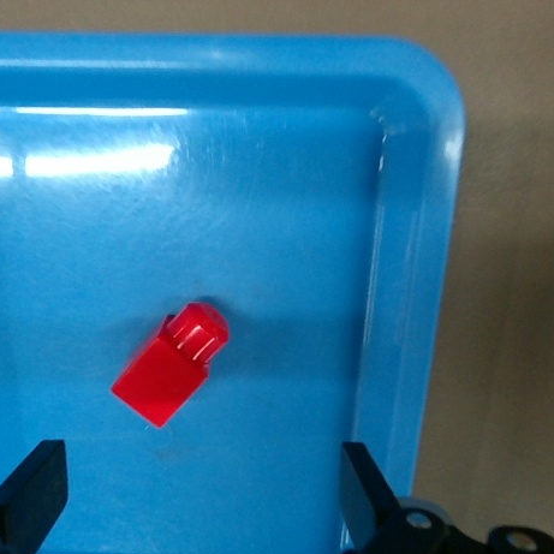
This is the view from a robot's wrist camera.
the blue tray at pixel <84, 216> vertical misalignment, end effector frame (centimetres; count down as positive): -9.3
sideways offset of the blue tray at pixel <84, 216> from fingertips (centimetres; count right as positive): -6.0
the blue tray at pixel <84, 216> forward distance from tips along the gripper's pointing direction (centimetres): 6.6
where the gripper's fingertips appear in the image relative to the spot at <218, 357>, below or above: below
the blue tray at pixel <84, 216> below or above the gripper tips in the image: above
